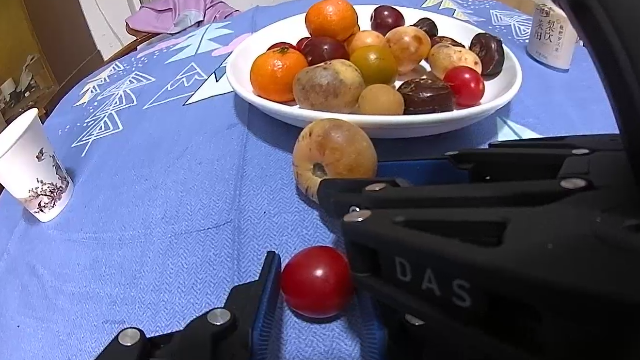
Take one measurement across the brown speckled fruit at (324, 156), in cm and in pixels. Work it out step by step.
Actual size ≈ 4.3 cm
Opposite edges: (293, 170), (369, 138)
Size in the image = √((369 - 293)² + (170 - 138)²) = 82 px
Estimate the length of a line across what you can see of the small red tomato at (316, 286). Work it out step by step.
Actual size ≈ 2.9 cm
Opposite edges: (309, 247), (323, 318)
Size in the image = √((323 - 309)² + (318 - 247)²) = 72 px
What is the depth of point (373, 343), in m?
0.073
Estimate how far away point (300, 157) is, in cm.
15.3
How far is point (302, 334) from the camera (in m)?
0.119
